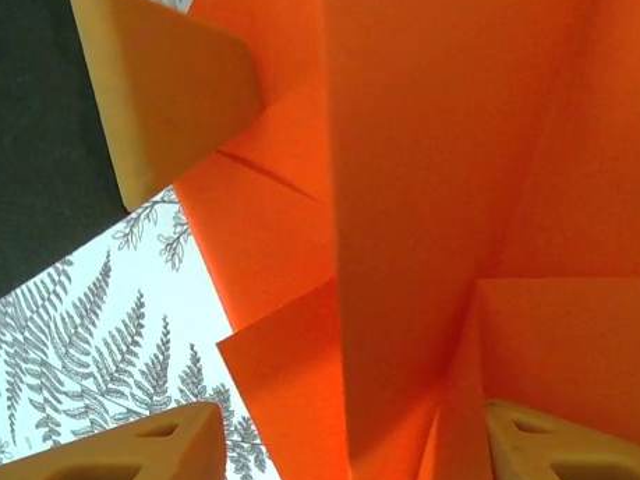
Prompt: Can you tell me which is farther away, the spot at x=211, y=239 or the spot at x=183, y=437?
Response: the spot at x=211, y=239

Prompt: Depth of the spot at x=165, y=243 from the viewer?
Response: 16.2cm

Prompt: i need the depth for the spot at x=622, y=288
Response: 8.5cm

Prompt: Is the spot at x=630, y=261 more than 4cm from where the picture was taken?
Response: yes

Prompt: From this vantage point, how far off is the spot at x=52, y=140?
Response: 8.0cm

